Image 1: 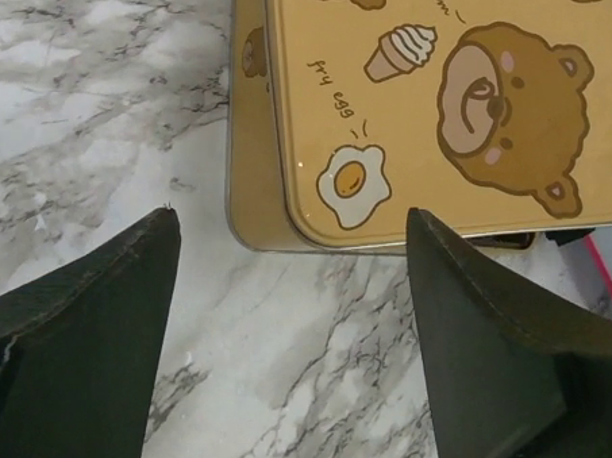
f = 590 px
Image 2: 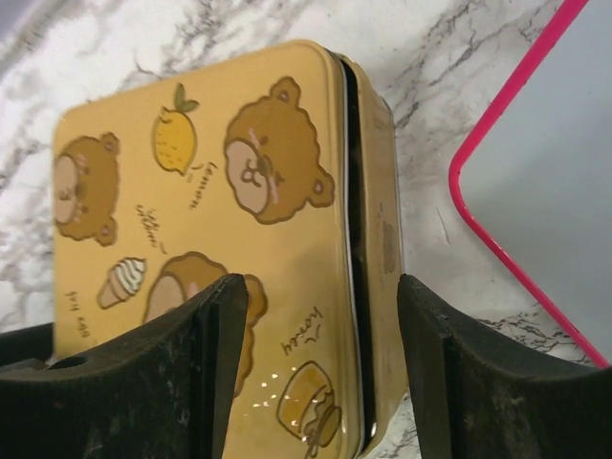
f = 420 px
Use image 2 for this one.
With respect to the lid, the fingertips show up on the right side of the frame.
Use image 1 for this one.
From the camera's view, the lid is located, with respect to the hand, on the right.
